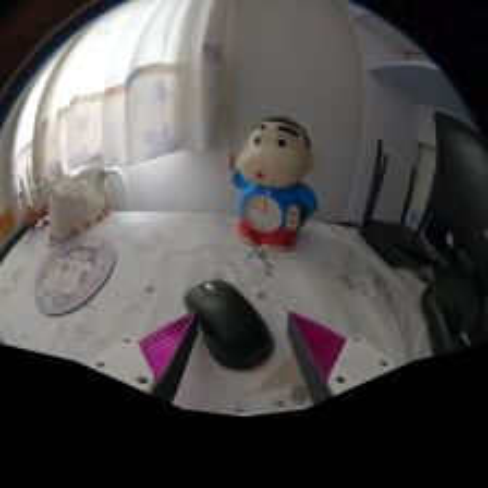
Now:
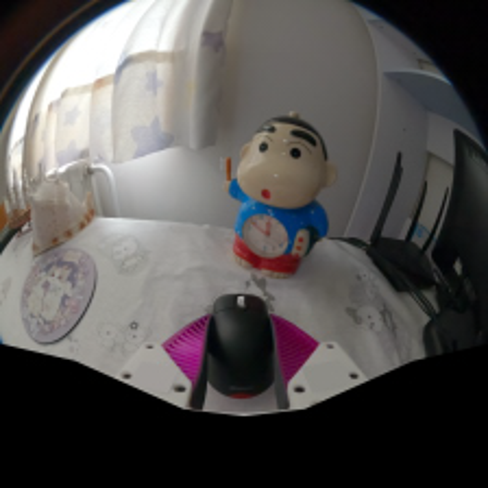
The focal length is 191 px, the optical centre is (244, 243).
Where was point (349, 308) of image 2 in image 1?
[343, 276]
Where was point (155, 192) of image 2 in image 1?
[166, 192]
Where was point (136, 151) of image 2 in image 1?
[148, 153]
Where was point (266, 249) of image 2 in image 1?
[265, 226]
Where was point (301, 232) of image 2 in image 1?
[293, 207]
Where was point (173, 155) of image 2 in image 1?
[182, 157]
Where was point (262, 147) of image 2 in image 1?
[257, 140]
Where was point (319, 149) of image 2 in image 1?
[301, 139]
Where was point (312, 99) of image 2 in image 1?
[304, 101]
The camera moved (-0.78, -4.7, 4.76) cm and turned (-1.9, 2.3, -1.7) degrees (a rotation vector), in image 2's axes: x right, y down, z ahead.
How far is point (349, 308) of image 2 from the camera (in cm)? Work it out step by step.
Same point in image 1: (343, 276)
Lens distortion: too large to triangulate
Depth by eye: about 24.1 cm
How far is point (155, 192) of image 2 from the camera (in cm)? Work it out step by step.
Same point in image 1: (166, 192)
Lens distortion: too large to triangulate
Depth by eye: about 60.5 cm
